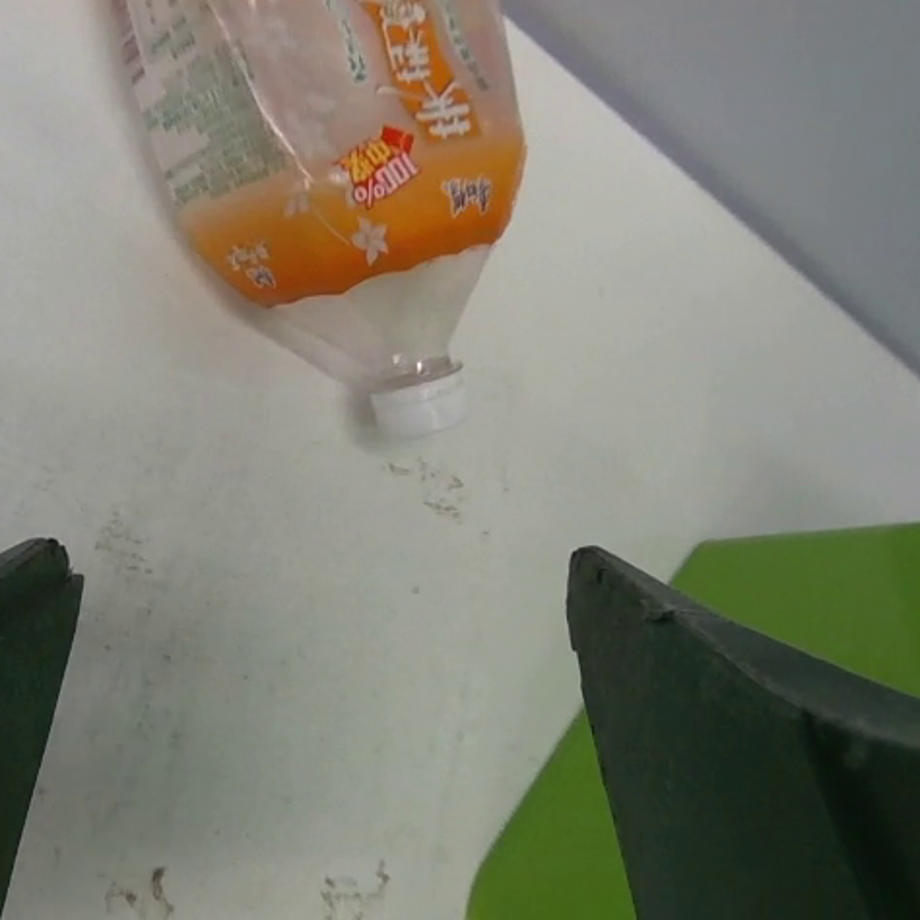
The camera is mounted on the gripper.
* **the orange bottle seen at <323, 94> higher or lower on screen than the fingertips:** higher
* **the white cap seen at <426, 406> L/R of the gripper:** right
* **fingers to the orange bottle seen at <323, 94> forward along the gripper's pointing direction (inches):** 5.0
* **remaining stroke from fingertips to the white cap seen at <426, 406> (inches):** 4.4
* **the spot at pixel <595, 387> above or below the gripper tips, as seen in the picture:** above
